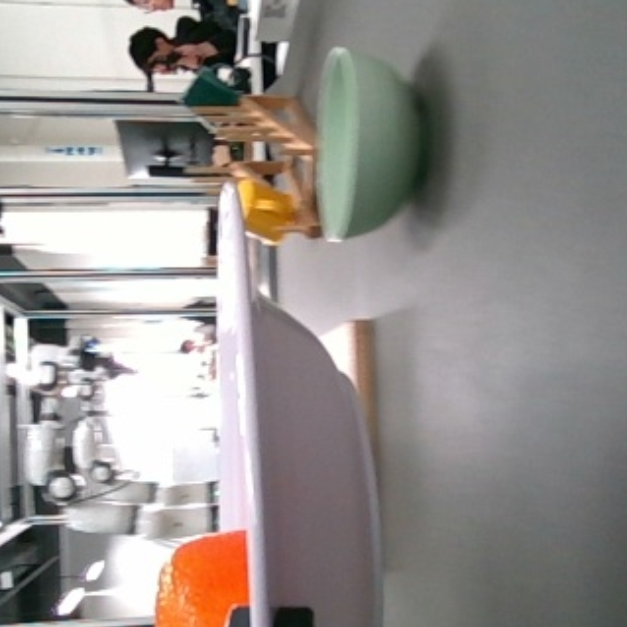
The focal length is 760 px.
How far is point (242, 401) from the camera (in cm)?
17.3
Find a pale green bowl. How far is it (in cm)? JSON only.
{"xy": [368, 107], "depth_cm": 48.6}
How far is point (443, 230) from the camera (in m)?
0.488
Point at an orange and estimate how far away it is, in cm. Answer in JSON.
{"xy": [203, 582], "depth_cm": 20.9}
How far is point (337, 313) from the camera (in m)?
0.868
